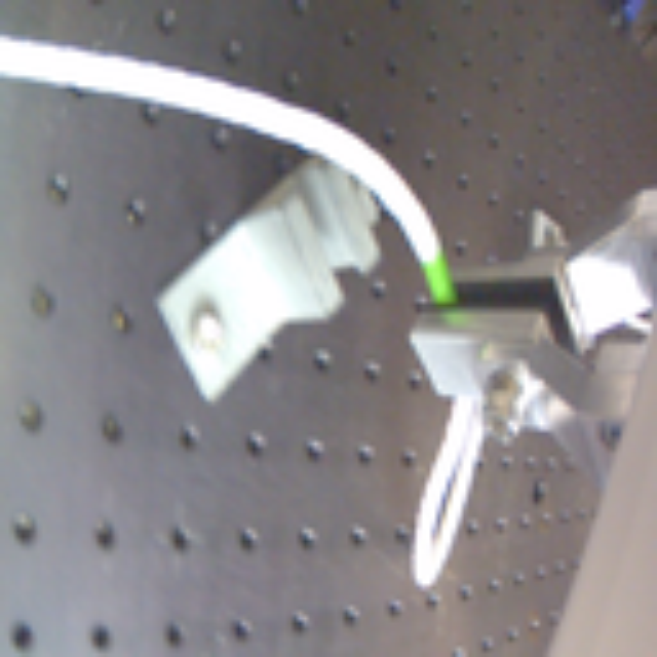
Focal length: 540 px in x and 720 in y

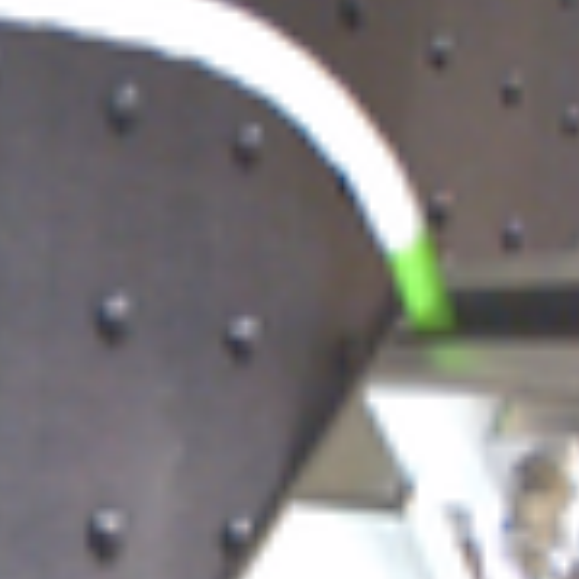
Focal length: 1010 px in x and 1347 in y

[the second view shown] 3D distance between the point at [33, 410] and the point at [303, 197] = 0.061 metres.
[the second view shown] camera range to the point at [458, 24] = 0.217 metres.
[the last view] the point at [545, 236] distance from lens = 0.234 metres.
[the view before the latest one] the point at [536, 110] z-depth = 0.304 metres.
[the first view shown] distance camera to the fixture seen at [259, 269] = 0.182 metres.
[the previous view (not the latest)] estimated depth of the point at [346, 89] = 0.212 metres.
